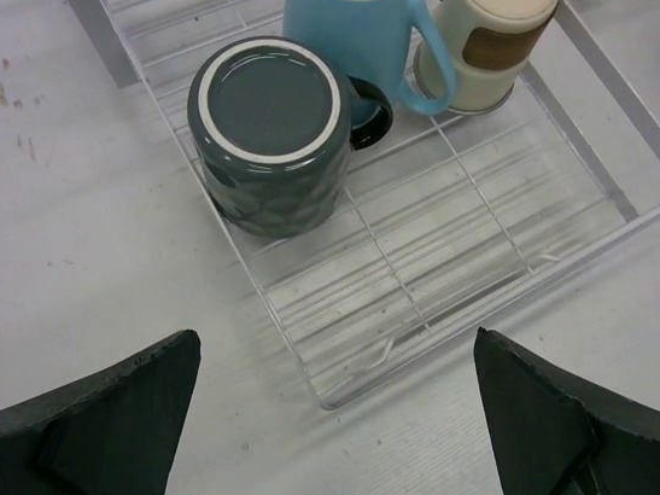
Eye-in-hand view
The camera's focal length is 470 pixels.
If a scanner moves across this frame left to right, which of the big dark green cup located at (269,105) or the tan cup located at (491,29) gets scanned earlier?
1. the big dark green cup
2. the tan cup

1

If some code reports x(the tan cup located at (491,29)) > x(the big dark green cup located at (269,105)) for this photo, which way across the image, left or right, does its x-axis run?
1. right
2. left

1

